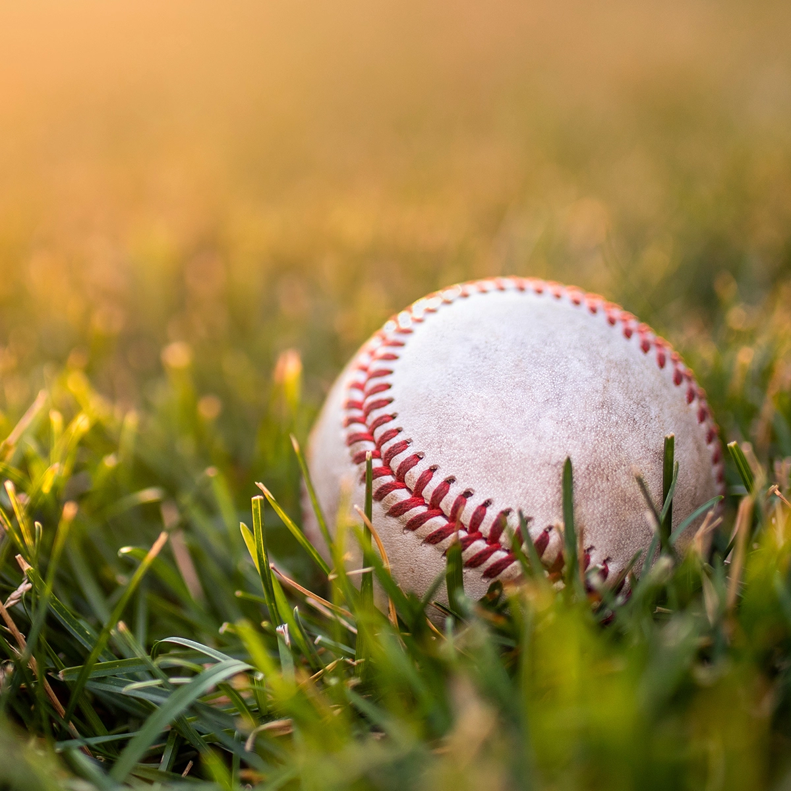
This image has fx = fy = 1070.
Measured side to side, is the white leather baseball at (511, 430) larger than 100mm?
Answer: No.
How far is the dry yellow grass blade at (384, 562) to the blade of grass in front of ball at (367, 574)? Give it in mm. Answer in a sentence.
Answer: The direct distance between the dry yellow grass blade at (384, 562) and the blade of grass in front of ball at (367, 574) works out to 8mm.
